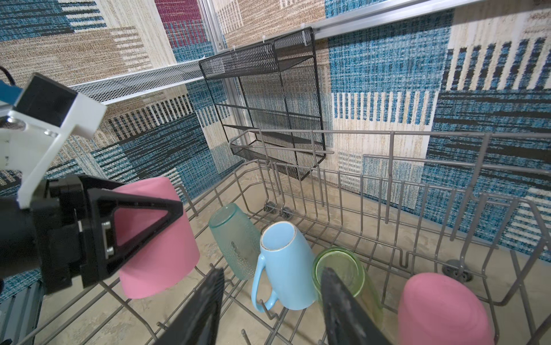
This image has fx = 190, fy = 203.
**Question:** Figure out the depth difference between the spot at pixel (498, 290) and the closer held cup at pixel (166, 262)
**Answer:** by 3.9 in

**Question:** What's the z-distance of the spot at pixel (252, 325) from the camera?
**Answer:** The spot at pixel (252, 325) sits about 12.5 in away.

**Question:** Camera-wise, the spot at pixel (469, 326) or the spot at pixel (281, 234), which is closer?
**Answer:** The spot at pixel (469, 326) is closest.

**Question:** The spot at pixel (387, 32) is it farther from camera than the spot at pixel (283, 251)? Reply YES or NO.
**Answer:** YES

**Question:** Checking: how far is the spot at pixel (61, 260) from my camera right now?
**Answer:** About 5.3 in.

